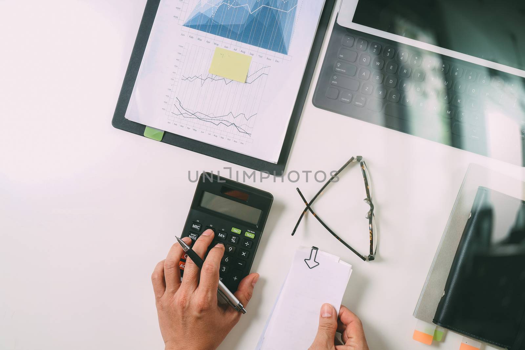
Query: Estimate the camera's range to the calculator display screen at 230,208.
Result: About 0.53 meters
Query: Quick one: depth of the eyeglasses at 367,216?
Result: About 0.54 meters
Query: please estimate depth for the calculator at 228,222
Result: About 0.53 meters
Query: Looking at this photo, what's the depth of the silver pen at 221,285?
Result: About 0.52 meters
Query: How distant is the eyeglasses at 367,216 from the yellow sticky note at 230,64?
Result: About 0.28 meters
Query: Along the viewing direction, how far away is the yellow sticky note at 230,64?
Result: About 0.54 meters
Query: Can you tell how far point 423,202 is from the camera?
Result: About 0.54 meters
